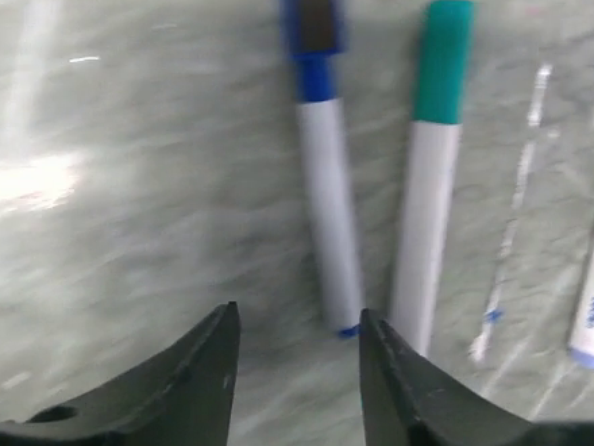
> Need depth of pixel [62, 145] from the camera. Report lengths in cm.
13.1 cm, roughly.
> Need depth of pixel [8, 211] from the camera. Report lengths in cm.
13.4 cm, roughly.
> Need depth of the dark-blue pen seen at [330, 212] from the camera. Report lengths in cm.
15.3 cm, roughly.
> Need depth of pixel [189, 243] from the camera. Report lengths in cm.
14.7 cm, roughly.
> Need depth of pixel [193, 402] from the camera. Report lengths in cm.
9.2 cm, roughly.
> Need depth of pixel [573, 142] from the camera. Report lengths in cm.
16.4 cm, roughly.
